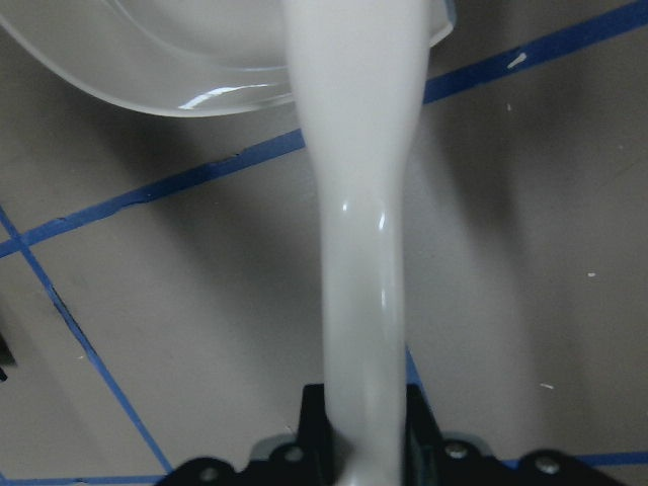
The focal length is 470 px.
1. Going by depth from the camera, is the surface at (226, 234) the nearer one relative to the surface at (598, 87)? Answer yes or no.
No.
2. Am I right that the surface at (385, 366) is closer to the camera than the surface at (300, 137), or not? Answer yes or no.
Yes.
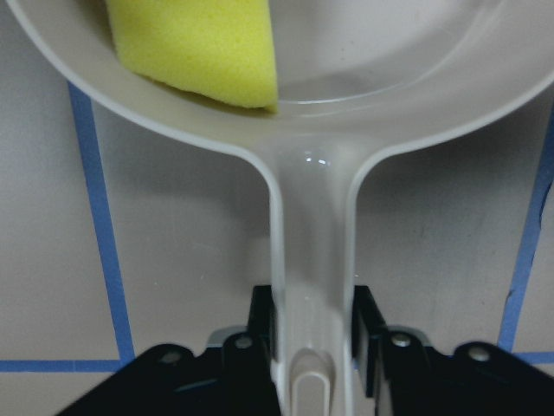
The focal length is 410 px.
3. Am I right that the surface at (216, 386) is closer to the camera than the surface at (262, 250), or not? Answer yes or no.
Yes.
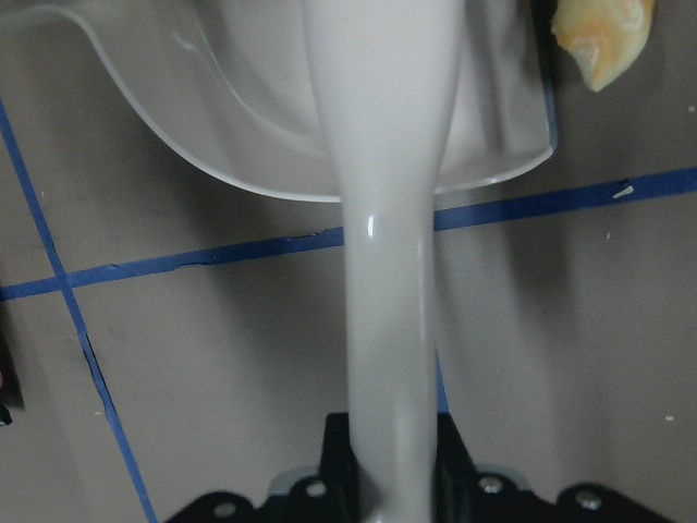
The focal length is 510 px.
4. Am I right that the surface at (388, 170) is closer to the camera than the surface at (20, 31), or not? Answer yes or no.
Yes.
